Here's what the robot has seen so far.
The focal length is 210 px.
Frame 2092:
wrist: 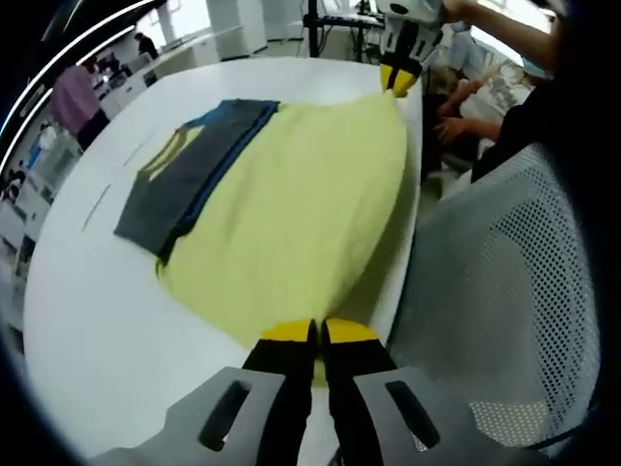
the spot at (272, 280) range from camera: 185 millimeters.
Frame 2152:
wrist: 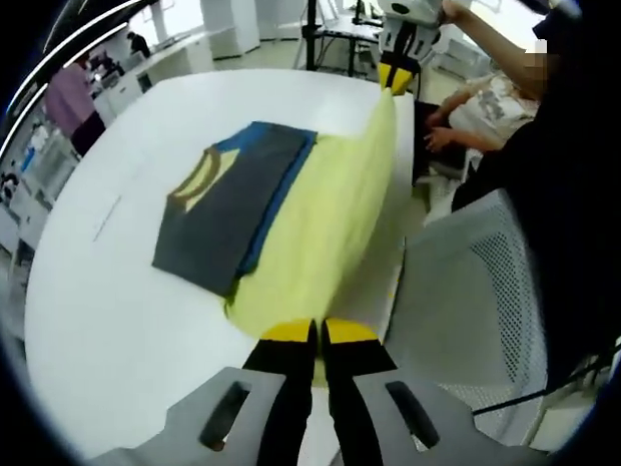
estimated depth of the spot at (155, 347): 208 millimeters.
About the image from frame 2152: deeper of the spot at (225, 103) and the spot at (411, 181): The spot at (225, 103).
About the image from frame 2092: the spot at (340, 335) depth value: 95 millimeters.
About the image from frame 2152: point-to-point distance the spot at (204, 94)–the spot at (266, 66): 2847 millimeters.
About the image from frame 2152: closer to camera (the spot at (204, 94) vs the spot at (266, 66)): The spot at (204, 94).
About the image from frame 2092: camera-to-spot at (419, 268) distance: 195 millimeters.
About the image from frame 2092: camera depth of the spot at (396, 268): 197 millimeters.
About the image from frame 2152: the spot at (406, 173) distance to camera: 336 millimeters.
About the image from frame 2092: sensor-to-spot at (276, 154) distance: 268 millimeters.
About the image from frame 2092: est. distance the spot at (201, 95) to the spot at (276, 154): 401 millimeters.
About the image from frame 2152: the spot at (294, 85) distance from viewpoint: 498 millimeters.
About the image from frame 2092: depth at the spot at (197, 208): 237 millimeters.
